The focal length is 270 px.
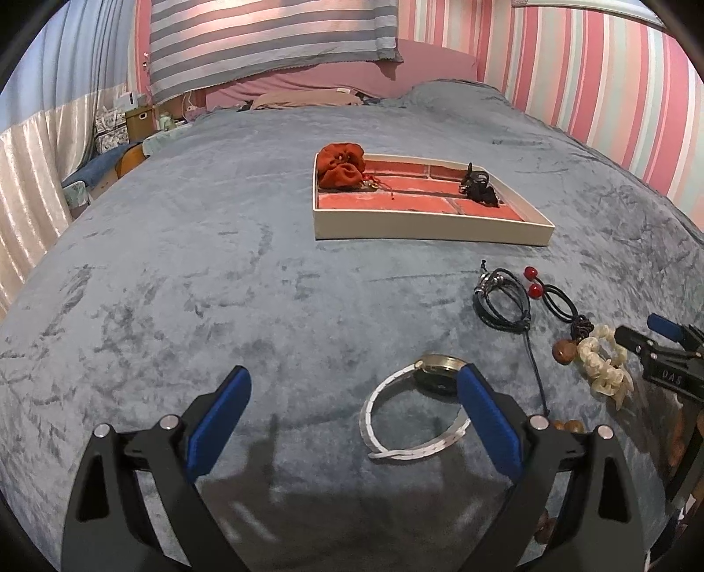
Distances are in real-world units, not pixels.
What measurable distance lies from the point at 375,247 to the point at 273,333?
0.458ft

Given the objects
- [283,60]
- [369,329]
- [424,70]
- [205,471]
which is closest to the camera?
[205,471]

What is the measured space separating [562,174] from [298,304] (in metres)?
0.745

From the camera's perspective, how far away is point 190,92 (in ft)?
4.100

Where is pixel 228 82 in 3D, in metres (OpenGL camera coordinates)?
(-0.833, 1.377, -1.281)

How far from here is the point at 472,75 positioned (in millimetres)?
1432

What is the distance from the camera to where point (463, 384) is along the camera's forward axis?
0.105 m

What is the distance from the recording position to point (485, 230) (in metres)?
0.293

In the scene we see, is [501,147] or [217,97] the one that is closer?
[501,147]

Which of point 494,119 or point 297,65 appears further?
point 297,65

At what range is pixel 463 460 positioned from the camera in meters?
0.132

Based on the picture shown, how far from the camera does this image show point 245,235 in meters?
0.289

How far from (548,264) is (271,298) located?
338 millimetres

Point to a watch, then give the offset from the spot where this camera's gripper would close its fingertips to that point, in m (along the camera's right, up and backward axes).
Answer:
(413, 409), offset (0.039, -0.042, -0.028)

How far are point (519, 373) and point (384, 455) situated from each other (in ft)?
0.421

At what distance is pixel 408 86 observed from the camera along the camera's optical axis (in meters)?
1.486

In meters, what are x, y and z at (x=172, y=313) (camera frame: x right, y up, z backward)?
(-0.160, -0.022, -0.201)

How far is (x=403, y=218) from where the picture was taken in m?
0.274
